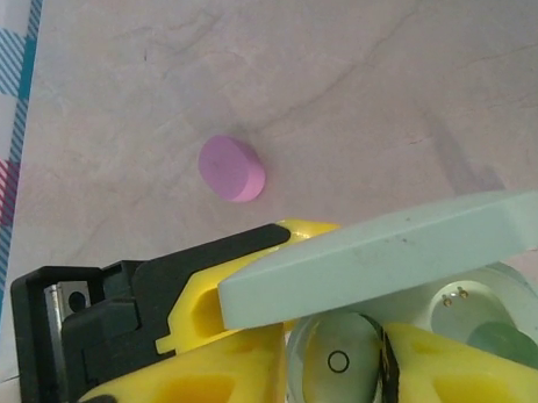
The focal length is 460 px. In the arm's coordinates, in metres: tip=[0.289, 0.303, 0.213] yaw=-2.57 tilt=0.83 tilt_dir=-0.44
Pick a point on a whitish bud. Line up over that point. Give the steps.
Whitish bud: at (339, 382)
Where the gripper would land: (341, 344)
Error right in the picture ≈ 0.000 m
Error up in the picture ≈ -0.008 m
Picture right, in the arm's axes = (cos(yaw), sin(yaw)) = (cos(-2.57), sin(-2.57)) = (-0.841, -0.541)
Picture up, in the arm's axes = (-sin(yaw), cos(yaw)) = (0.541, -0.841)
Move = error right × picture right + error up × picture up = 0.000 × (-0.841, -0.541) + (-0.008) × (0.541, -0.841) = (-0.004, 0.007) m
Goal = tip + move = (0.289, 0.303) + (-0.004, 0.007) = (0.285, 0.310) m
Distance to move = √((-0.004)² + 0.007²) = 0.008 m
Lined up before moving (within 0.02 m)? 0.008 < 0.02, so yes
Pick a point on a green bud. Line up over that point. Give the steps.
Green bud: at (500, 343)
Where the gripper would land: (341, 344)
Error right in the picture ≈ 0.029 m
Error up in the picture ≈ 0.000 m
Picture right, in the arm's axes = (cos(yaw), sin(yaw)) = (cos(-2.57), sin(-2.57)) = (-0.841, -0.541)
Picture up, in the arm's axes = (-sin(yaw), cos(yaw)) = (0.541, -0.841)
Move = error right × picture right + error up × picture up = 0.029 × (-0.841, -0.541) + 0.000 × (0.541, -0.841) = (-0.024, -0.016) m
Goal = tip + move = (0.289, 0.303) + (-0.024, -0.016) = (0.265, 0.287) m
Distance to move = √((-0.024)² + (-0.016)²) = 0.029 m
Lined up before moving (within 0.02 m)? 0.029 ≥ 0.02, so no
